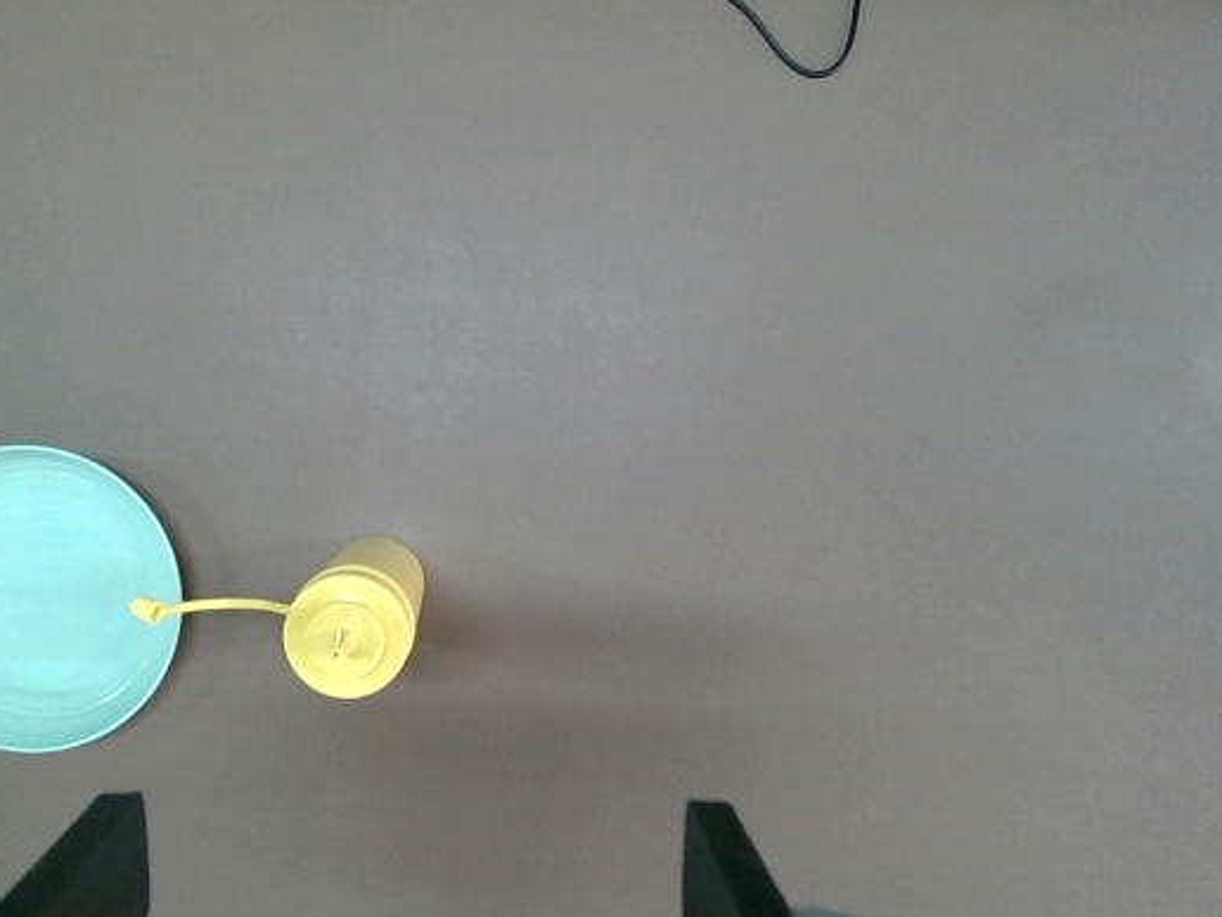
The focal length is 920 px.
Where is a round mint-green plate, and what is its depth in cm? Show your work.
Pixel: (13, 567)
Edges: (27, 446), (27, 752)
Span in the image = 752 - 446 = 306 px
Actual span ~ 19.8 cm
Distance from the camera = focal length * actual span / span in the image = 920 * 19.8 / 306 = 59.5 cm
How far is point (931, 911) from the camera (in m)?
0.621
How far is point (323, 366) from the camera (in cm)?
59.9
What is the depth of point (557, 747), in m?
0.613
